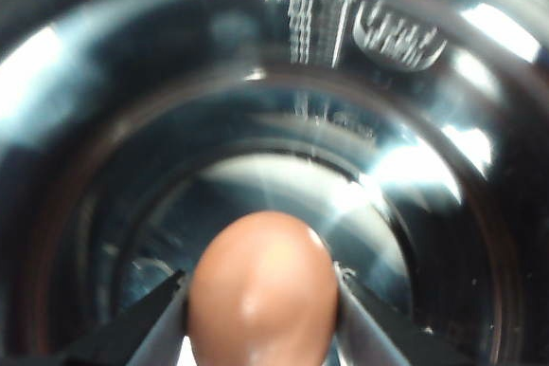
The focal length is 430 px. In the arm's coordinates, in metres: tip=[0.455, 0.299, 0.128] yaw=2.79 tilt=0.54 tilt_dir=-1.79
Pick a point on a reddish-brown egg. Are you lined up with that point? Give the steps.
Reddish-brown egg: pixel (261, 332)
Going straight down, the gripper lands at: (270, 300)
Error right in the picture ≈ -0.001 m
Error up in the picture ≈ -0.007 m
Picture right, in the arm's axes = (cos(yaw), sin(yaw)) = (cos(2.79), sin(2.79)) = (-0.939, 0.344)
Picture up, in the arm's axes = (-sin(yaw), cos(yaw)) = (-0.344, -0.939)
Move = error right * picture right + error up * picture up = -0.001 * (-0.939, 0.344) + (-0.007) * (-0.344, -0.939) = (0.003, 0.006) m
Goal = tip + move = (0.455, 0.299) + (0.003, 0.006) = (0.458, 0.305) m
Distance to move = sqrt(0.003^2 + 0.006^2) = 0.007 m
Lined up (within 0.02 m)? 0.007 < 0.02, so yes
